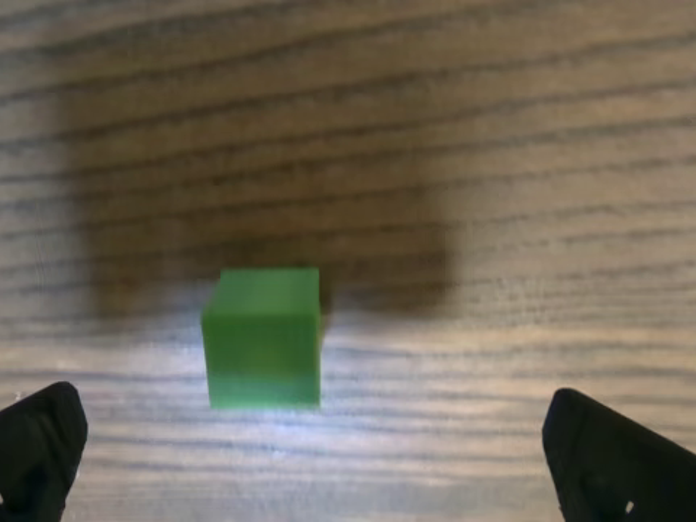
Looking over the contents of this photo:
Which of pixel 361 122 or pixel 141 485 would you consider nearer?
pixel 361 122

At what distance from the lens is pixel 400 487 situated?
15.6cm

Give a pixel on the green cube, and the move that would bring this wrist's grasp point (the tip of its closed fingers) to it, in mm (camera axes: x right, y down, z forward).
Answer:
(266, 337), offset (-11, -14, 7)

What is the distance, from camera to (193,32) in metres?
0.113

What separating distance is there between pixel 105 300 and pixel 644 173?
6.03 inches

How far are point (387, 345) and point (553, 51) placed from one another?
0.291 feet

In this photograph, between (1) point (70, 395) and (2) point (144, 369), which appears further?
(2) point (144, 369)

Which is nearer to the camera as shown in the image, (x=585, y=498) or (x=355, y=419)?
(x=585, y=498)

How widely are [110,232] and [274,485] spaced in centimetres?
9.5

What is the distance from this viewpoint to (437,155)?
5.03 inches

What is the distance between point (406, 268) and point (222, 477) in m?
0.090

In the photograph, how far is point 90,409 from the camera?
0.141 m

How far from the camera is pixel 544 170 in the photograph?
0.130 meters

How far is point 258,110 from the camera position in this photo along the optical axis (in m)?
0.121

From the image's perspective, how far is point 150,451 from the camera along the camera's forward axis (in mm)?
146

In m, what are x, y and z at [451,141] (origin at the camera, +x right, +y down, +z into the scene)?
(0.027, -0.031, 0.126)

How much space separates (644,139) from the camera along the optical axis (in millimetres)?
129

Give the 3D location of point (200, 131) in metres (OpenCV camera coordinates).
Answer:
(-0.038, -0.034, 0.121)
